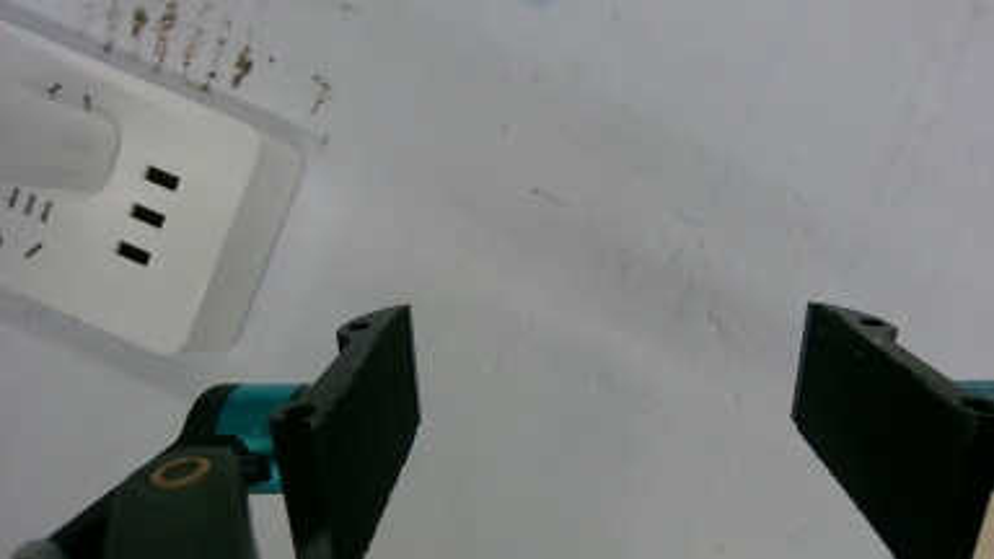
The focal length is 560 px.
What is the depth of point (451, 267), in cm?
21.6
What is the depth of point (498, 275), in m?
0.216
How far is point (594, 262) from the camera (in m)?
0.214
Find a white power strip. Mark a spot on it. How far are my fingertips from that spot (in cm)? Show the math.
Where the fingertips would meet: at (592, 342), depth ~ 11.2 cm
White power strip: at (146, 185), depth ~ 19.2 cm
Ahead = object depth - fingertip depth = 19.2 - 11.2 = 8.0 cm
Right of the fingertips ~ -14.7 cm
Down from the fingertips ~ -4.9 cm
Straight-line distance = sqrt(ahead**2 + right**2 + down**2) = sqrt(8.0**2 + (-14.7)**2 + (-4.9)**2) = 17.4 cm
